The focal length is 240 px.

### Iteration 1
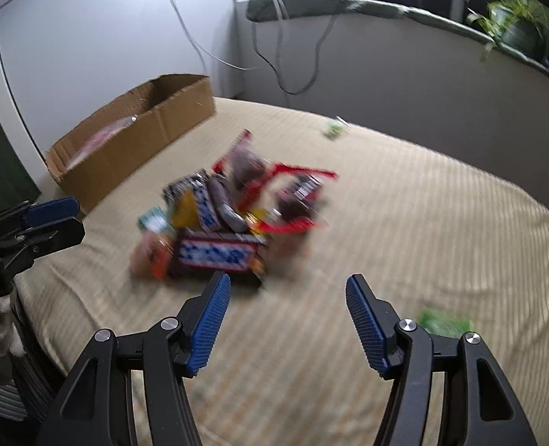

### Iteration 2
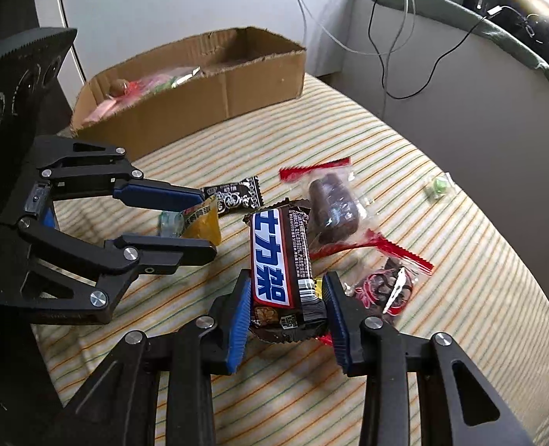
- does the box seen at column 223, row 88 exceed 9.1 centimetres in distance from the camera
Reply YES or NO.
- YES.
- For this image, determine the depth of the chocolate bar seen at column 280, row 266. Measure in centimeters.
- Roughly 11.3 centimetres.
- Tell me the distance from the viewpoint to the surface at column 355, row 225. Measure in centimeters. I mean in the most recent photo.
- Roughly 14.0 centimetres.
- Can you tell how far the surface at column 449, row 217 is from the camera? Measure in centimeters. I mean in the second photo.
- Roughly 17.4 centimetres.
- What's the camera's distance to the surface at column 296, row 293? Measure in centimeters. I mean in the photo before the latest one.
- Roughly 16.3 centimetres.
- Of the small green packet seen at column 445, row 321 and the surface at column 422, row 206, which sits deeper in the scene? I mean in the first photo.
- The surface at column 422, row 206.
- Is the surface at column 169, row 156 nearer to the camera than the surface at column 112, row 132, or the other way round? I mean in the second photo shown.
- The surface at column 112, row 132.
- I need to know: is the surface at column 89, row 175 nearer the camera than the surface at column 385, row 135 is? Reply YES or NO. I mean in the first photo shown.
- YES.
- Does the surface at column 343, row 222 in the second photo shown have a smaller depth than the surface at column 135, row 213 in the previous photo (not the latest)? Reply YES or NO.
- YES.
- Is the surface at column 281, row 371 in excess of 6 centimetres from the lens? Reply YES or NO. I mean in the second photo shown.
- YES.
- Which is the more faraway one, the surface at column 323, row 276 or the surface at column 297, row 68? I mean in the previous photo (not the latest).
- The surface at column 297, row 68.
